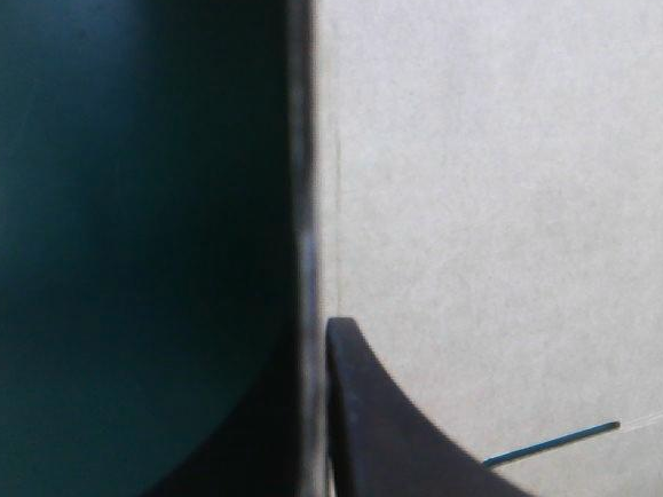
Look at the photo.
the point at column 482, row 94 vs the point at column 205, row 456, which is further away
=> The point at column 482, row 94
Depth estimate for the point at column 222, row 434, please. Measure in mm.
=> Approx. 78mm
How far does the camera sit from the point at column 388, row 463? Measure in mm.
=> Approx. 70mm
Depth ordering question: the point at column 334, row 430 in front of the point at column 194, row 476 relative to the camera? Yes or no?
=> No
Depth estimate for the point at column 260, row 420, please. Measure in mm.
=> Approx. 81mm
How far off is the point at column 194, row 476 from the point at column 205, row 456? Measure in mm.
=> Approx. 5mm
